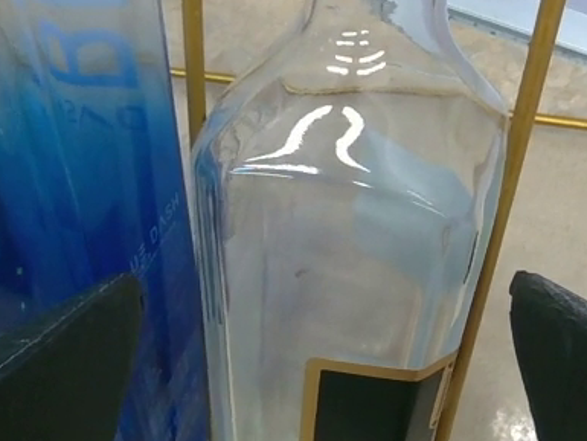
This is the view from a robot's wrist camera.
The surface at x=61, y=138 sits 150 mm from the camera.
Weighing the surface at x=532, y=197 against the surface at x=163, y=229 for camera distance, the nearer is the surface at x=163, y=229.
The picture puts the surface at x=17, y=116 at a depth of 146 mm.
Along the camera's viewing axis, the surface at x=247, y=173 is 141 mm out.
